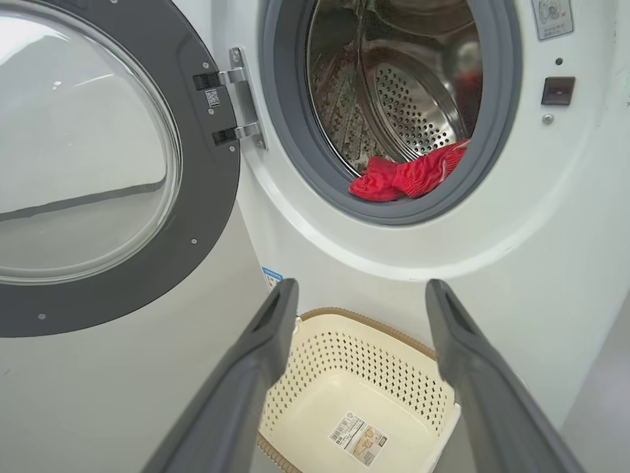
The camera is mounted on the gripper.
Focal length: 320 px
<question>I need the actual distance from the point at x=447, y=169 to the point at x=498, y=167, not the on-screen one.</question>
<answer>11 centimetres</answer>
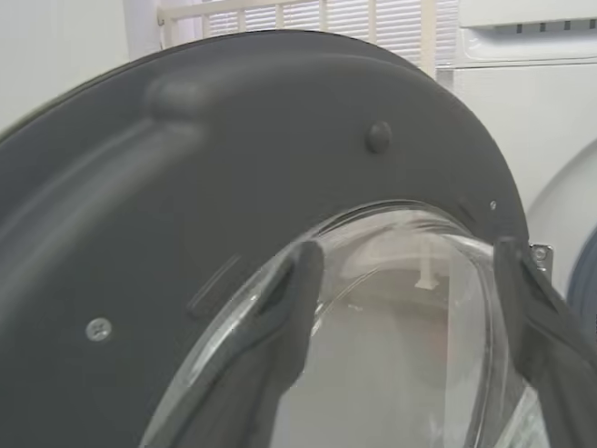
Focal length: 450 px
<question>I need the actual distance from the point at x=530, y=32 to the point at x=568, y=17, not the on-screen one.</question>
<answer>4 centimetres</answer>
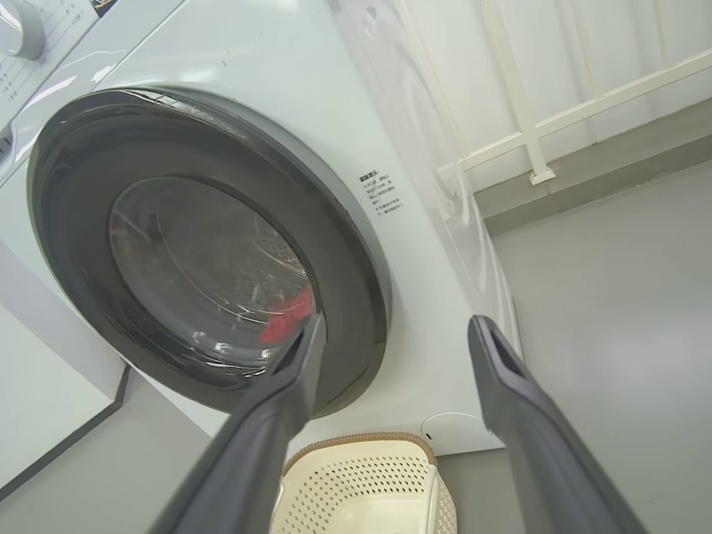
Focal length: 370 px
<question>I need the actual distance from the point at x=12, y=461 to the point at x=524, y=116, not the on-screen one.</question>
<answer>235 centimetres</answer>
